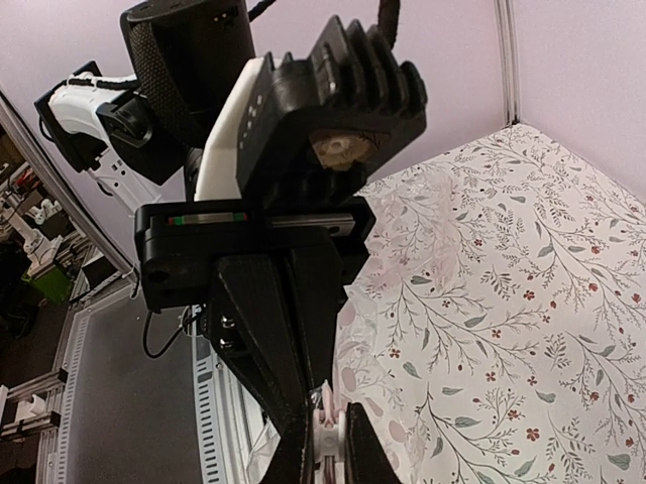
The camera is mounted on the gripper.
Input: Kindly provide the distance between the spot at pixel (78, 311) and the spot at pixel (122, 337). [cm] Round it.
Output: ~27 cm
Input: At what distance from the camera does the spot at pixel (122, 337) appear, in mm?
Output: ~628 mm
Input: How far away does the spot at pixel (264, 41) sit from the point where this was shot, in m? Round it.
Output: ~0.53 m
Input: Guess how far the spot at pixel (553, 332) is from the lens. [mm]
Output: ~375 mm
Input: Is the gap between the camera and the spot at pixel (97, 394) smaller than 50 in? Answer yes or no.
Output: Yes
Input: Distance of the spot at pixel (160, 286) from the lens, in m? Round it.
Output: ~0.11 m
